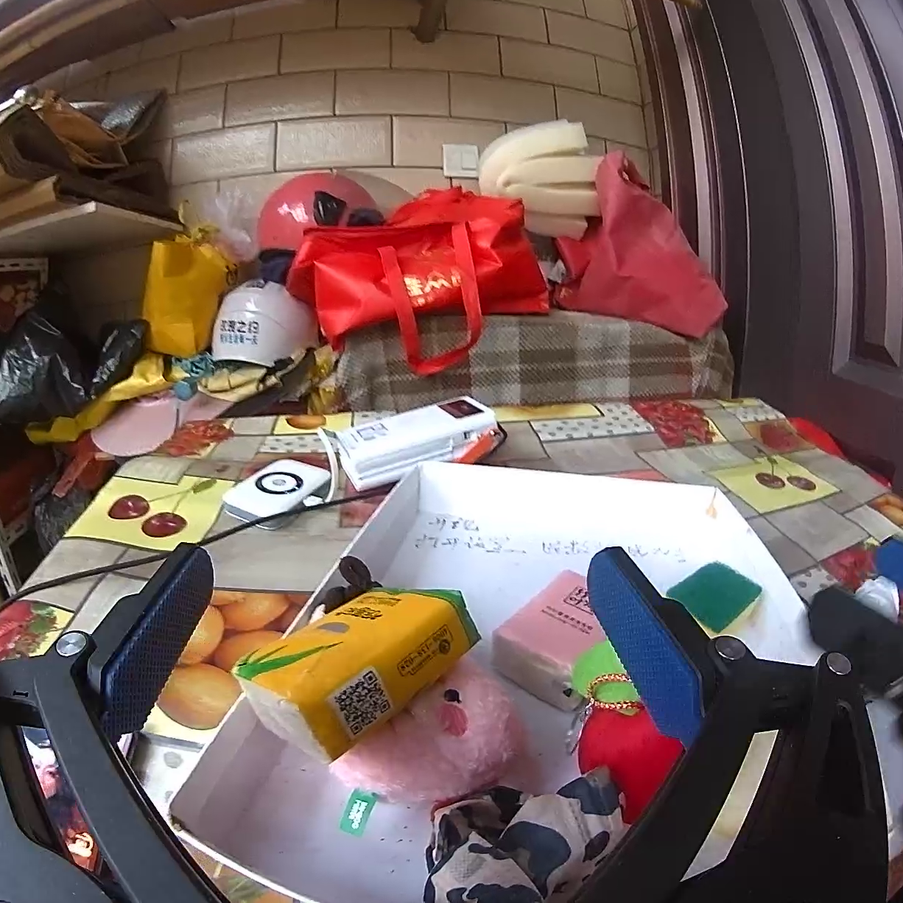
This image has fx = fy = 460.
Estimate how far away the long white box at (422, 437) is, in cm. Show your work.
Real size: about 15.1 cm
Edge pixels: (340, 464), (495, 415)
Size in the image = sqrt((495 - 340)^2 + (464 - 415)^2) = 163 px
Distance from the camera = focal length * real size / size in the image = 460 * 15.1 / 163 = 42.6 cm
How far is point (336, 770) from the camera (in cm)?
11.8
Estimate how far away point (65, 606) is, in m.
0.21
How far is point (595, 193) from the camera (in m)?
0.69
